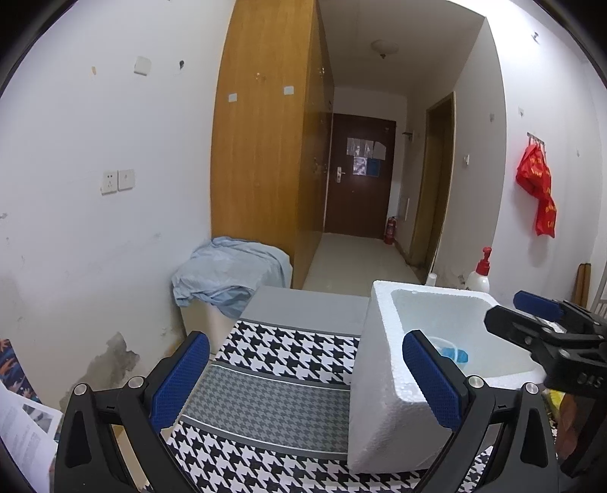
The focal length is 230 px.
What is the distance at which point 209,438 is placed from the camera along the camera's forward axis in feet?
0.673

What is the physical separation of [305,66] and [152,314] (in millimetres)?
1616

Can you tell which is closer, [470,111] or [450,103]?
[470,111]

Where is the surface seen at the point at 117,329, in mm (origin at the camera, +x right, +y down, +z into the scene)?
(-804, 279, 730)

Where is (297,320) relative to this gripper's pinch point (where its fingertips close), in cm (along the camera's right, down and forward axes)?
(-1.5, 7.7, 32.8)

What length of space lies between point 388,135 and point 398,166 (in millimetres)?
543

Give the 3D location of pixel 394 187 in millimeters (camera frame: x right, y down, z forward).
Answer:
(1469, -1256, 3510)

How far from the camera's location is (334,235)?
3.870 metres

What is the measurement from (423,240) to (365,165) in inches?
63.77

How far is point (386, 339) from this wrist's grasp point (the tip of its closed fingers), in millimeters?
82

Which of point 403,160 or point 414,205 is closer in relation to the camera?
point 414,205

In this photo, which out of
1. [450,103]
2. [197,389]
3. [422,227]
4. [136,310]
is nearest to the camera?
[197,389]

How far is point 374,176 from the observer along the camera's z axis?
11.504 ft

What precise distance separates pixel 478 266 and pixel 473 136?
1.656 m

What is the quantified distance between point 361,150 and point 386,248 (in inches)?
63.82

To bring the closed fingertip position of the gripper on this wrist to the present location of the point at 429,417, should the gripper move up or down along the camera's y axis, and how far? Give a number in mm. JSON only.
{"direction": "down", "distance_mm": 71}

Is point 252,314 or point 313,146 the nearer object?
point 252,314

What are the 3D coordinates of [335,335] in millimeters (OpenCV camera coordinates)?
(57, 133, 420)

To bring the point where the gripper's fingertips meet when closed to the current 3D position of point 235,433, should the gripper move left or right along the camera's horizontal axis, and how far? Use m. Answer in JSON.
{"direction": "left", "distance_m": 0.084}

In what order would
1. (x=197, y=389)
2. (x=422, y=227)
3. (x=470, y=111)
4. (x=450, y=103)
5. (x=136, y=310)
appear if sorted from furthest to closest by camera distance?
(x=422, y=227), (x=450, y=103), (x=470, y=111), (x=136, y=310), (x=197, y=389)

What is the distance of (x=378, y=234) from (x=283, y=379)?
3811 millimetres

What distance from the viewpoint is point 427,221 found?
8.343 feet

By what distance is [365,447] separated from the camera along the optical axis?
0.150 m

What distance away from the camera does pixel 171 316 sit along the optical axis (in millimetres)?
1132

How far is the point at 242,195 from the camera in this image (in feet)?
4.531

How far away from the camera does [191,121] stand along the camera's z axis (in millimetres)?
1001

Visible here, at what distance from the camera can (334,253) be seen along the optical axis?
3.033m
